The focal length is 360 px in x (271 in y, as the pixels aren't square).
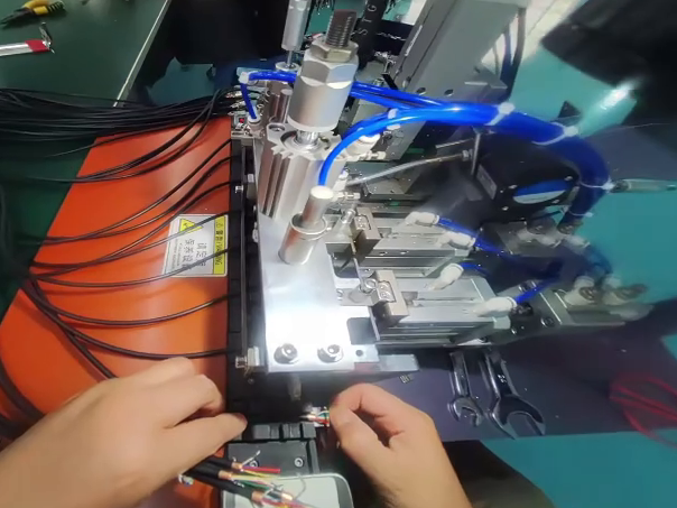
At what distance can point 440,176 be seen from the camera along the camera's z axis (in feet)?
1.115

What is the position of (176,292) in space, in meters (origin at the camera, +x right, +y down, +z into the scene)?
(-0.119, 0.038, 0.251)

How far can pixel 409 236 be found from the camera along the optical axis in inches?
12.52

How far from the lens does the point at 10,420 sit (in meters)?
0.189

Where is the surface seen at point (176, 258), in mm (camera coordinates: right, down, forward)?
(-132, 6, 273)

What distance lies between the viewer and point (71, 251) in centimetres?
24.8

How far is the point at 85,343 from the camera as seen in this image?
0.211m

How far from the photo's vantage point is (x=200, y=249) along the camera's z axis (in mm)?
284

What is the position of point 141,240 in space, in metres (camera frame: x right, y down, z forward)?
(-0.167, -0.013, 0.275)

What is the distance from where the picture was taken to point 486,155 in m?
0.276

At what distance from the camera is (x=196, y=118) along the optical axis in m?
0.366

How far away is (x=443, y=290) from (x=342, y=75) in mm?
214

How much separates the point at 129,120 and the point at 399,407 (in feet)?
1.390

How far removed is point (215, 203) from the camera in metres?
0.316

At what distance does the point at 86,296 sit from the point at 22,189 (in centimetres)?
15.9
